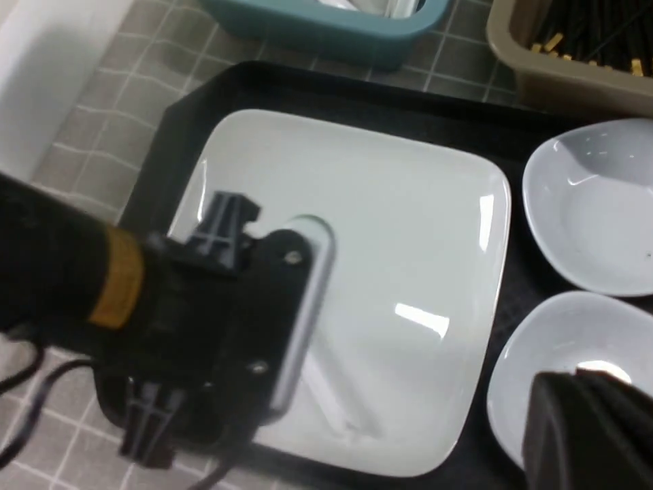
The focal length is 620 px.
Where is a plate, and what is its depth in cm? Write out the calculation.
Pixel: (409, 198)
Opposite edges: (292, 453), (363, 130)
Apparent size = sqrt((363 - 292)**2 + (453 - 130)**2) = 331 px
Physical size ~ 24.0 cm
Depth = focal length * physical size / apparent size = 620 * 24.0 / 331 = 45.0 cm
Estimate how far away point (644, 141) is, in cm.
43.8
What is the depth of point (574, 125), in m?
0.46
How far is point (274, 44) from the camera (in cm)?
52.6
